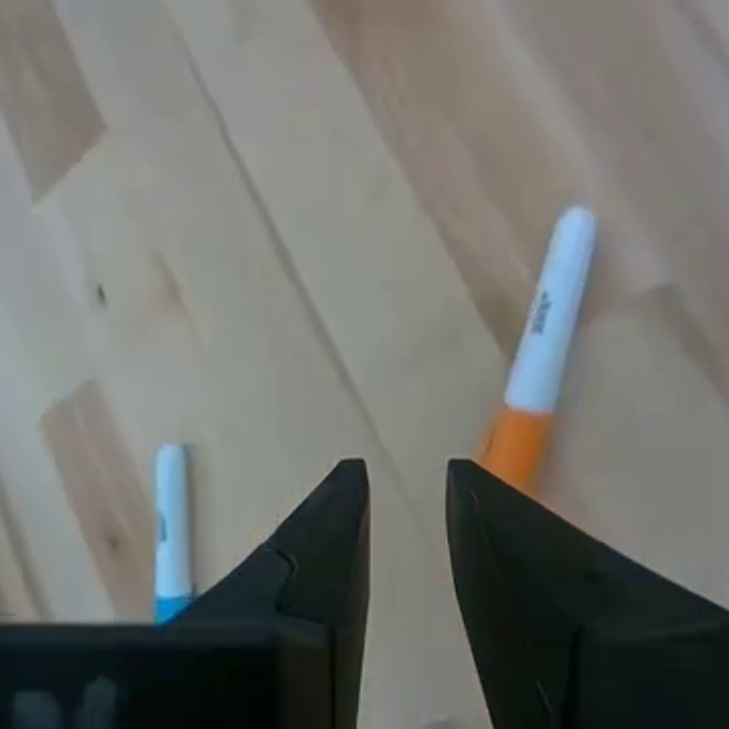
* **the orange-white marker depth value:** 7 in
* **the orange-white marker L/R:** right
